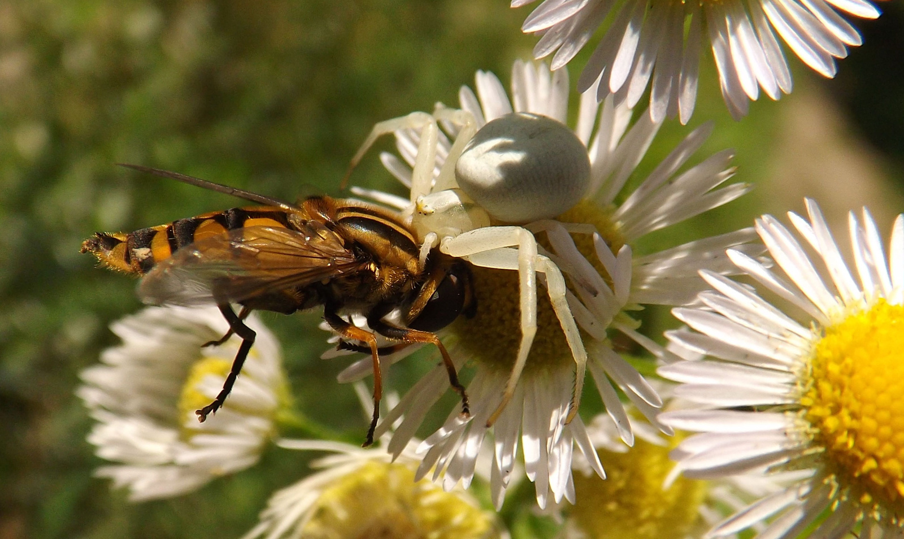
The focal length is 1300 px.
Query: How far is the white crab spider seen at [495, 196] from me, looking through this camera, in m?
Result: About 0.040 m
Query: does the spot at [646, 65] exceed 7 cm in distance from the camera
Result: Nope
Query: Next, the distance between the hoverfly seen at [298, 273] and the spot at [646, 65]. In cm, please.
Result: About 1.2 cm
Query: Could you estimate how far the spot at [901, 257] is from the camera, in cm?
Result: About 3.9 cm
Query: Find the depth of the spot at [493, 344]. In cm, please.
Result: About 4.2 cm
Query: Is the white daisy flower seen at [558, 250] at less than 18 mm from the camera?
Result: Nope
